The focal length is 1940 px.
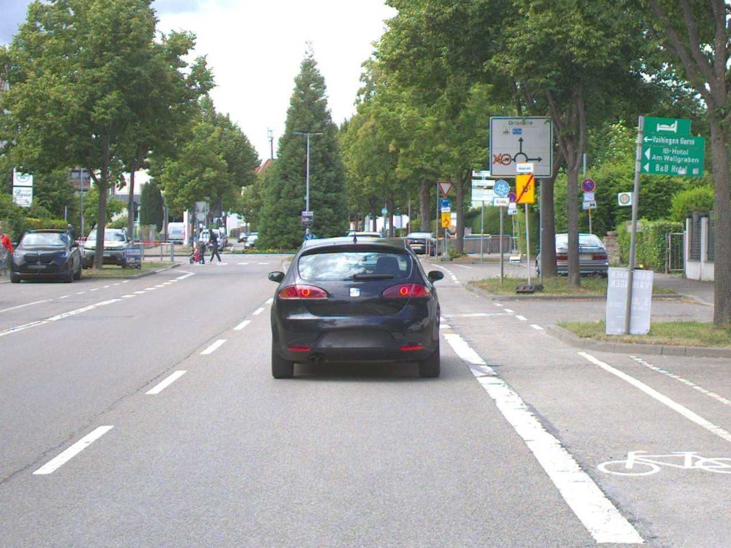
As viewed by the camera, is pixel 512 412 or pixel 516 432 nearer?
pixel 516 432

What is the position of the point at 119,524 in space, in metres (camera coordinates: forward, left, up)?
(10.12, 1.28, -1.29)

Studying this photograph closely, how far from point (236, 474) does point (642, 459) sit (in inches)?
107

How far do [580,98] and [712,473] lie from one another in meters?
32.2

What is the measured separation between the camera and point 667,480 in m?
11.8

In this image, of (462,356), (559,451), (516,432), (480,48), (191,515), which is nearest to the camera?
(191,515)

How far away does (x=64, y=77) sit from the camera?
218ft

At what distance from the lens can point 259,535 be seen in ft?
31.9

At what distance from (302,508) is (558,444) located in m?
3.49

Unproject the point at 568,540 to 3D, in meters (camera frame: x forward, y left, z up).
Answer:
(9.58, -1.00, -1.31)

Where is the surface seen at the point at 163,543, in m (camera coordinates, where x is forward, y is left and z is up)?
(9.44, 0.98, -1.30)

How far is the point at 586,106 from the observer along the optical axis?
4591cm

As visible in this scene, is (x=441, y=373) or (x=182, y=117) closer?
(x=441, y=373)

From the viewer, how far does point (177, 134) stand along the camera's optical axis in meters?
71.8

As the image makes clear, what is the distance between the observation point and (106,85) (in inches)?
2677

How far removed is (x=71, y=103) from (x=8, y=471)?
54.7 m

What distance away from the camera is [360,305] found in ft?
61.6

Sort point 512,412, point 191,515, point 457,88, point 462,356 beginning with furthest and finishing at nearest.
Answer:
point 457,88 > point 462,356 > point 512,412 > point 191,515

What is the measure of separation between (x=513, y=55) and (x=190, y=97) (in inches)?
1144

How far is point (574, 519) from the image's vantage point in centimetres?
1028

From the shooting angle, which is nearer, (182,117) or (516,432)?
(516,432)

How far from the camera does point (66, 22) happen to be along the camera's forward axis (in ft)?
227

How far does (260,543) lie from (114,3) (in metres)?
59.9
